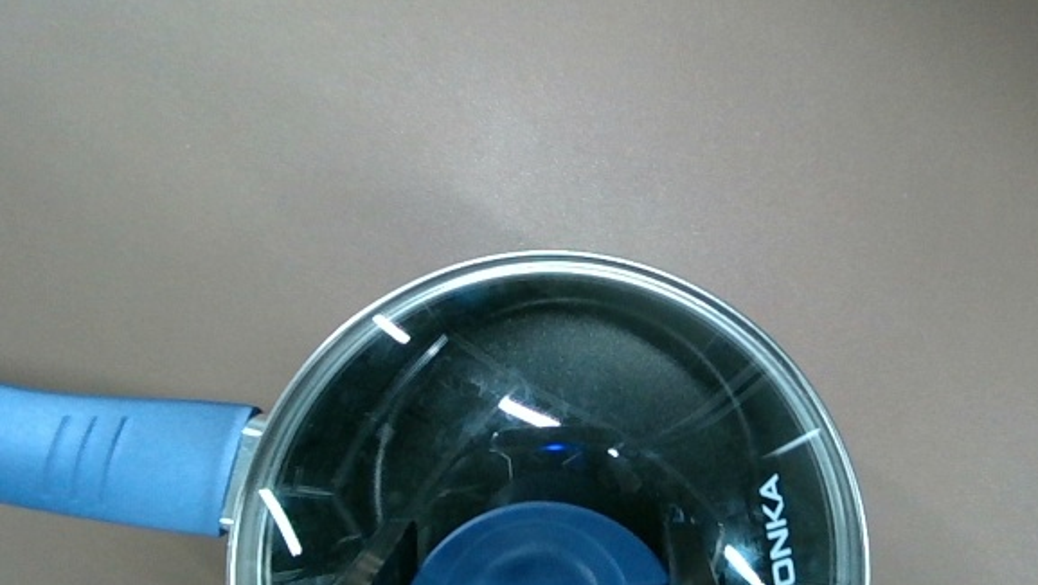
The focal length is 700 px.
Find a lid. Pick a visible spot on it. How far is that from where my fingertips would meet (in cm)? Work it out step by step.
Where the fingertips would meet: pixel (537, 556), depth ≈ 16.4 cm
Lid: pixel (589, 382), depth ≈ 21.6 cm
Ahead = object depth - fingertip depth = 21.6 - 16.4 = 5.2 cm
Right of the fingertips ≈ 1.3 cm
Down from the fingertips ≈ -3.4 cm
Total distance = √(ahead² + right² + down²) = √(5.2² + 1.3² + (-3.4)²) = 6.3 cm
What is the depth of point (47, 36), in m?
0.279
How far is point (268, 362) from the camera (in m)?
0.275
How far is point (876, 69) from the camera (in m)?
0.283
